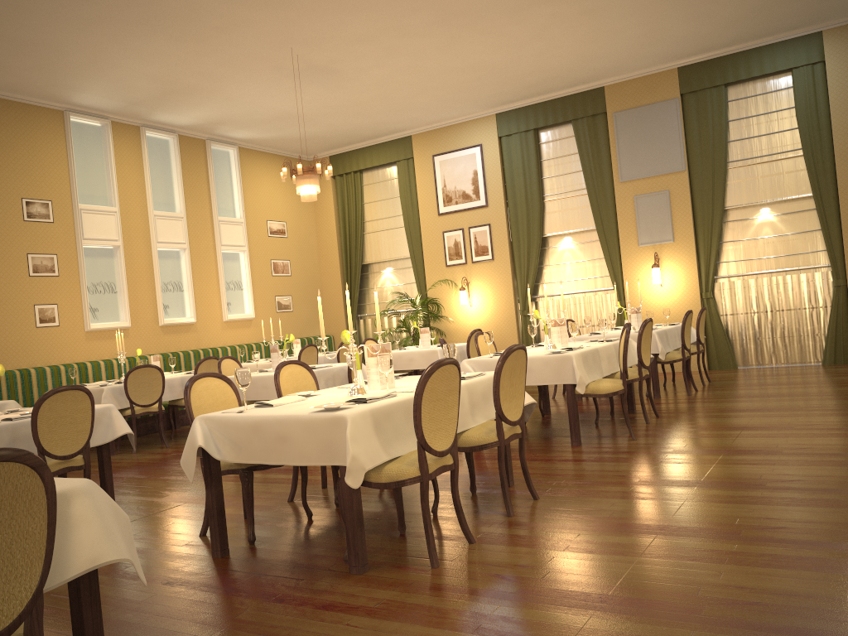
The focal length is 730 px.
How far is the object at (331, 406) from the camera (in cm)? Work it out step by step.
Opposite edges: (312, 408), (355, 405)
True size ≈ 21.1 cm
Size in pixels = sqrt((355 - 312)^2 + (408 - 405)^2) = 43 px
Depth = focal length * true size / size in pixels = 730 * 21.1 / 43 = 358.2 cm
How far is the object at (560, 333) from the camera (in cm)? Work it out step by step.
Opposite edges: (557, 318), (561, 349)
True size ≈ 29.0 cm
Size in pixels = sqrt((561 - 557)^2 + (349 - 318)^2) = 31 px
Depth = focal length * true size / size in pixels = 730 * 29.0 / 31 = 682.9 cm
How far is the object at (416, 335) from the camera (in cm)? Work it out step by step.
Opposite edges: (415, 320), (416, 346)
True size ≈ 34.7 cm
Size in pixels = sqrt((416 - 415)^2 + (346 - 320)^2) = 26 px
Depth = focal length * true size / size in pixels = 730 * 34.7 / 26 = 974.3 cm
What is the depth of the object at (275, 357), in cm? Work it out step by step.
Opposite edges: (270, 345), (273, 371)
True size ≈ 27.2 cm
Size in pixels = sqrt((273 - 270)^2 + (371 - 345)^2) = 26 px
Depth = focal length * true size / size in pixels = 730 * 27.2 / 26 = 763.7 cm
